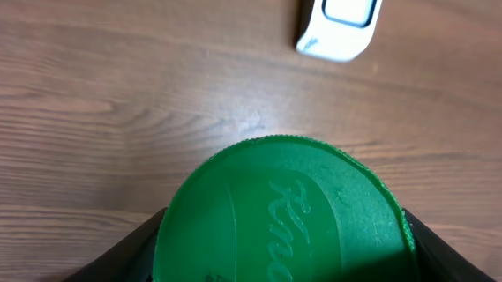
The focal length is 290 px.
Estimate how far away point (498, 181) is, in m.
0.50
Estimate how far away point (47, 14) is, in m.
0.32
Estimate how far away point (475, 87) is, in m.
0.50
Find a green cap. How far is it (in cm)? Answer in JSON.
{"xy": [284, 214], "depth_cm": 7.2}
